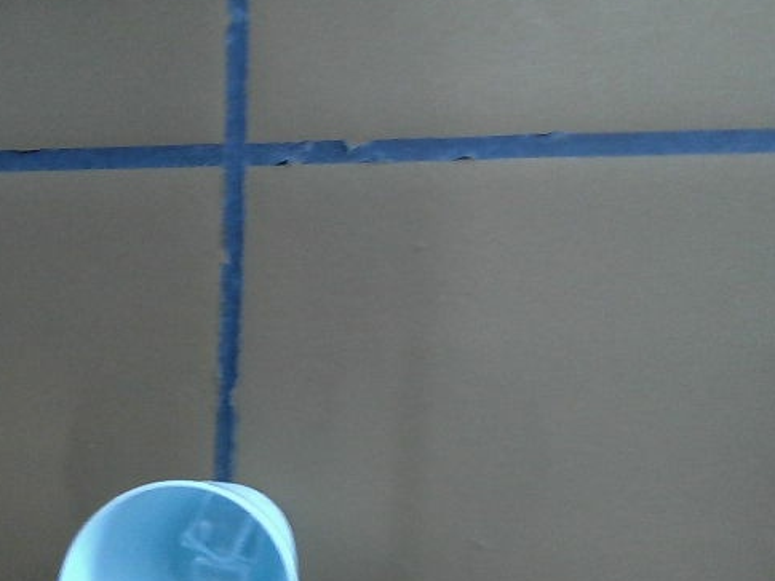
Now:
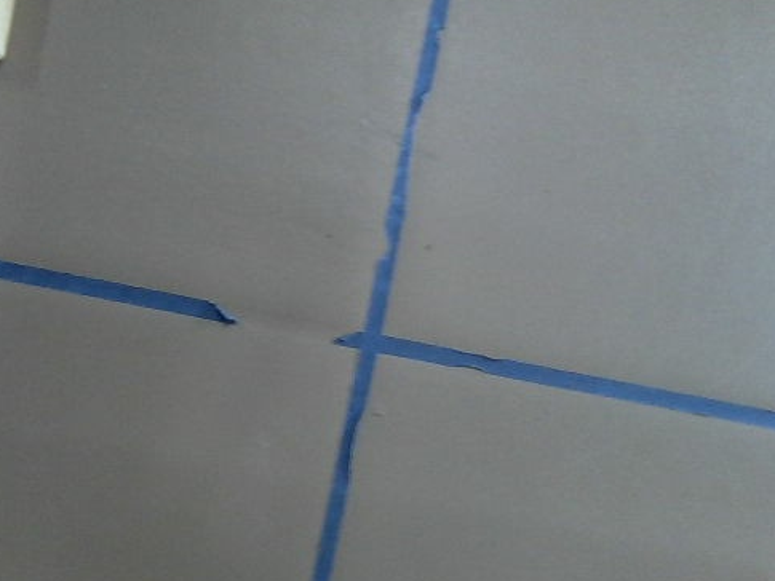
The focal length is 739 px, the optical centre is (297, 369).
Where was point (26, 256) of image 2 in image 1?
[737, 117]
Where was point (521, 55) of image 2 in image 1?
out of view
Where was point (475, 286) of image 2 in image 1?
out of view
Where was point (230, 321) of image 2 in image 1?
out of view
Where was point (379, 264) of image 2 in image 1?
out of view
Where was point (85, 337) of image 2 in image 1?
out of view
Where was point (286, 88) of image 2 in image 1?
out of view
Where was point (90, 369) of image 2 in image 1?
out of view
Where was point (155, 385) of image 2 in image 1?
out of view
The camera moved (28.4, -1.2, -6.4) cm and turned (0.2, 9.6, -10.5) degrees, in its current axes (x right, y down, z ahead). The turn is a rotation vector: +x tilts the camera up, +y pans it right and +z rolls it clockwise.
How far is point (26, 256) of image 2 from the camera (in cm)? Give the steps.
Match in image 1: (737, 117)
Lens distortion: small
With the camera's turn undone = (737, 117) rotated by (-0.2, -9.6, 10.5) degrees = (617, 207)
Shift in x = 617 − 26 = 591 px
Pixels from centre = 617 − 297 = 320 px
Depth = (focal length × move right − pixels from centre × move ahead) / shift = (739 × 28.4 − 320 × (-6.4)) / 591 = (20987.6 − (-2048)) / 591 = 23035.6 / 591 = 39.0 cm
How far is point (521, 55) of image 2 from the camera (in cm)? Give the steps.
Match in image 1: out of view, so can't triangulate
Depth by eye ≈ 41.2 cm
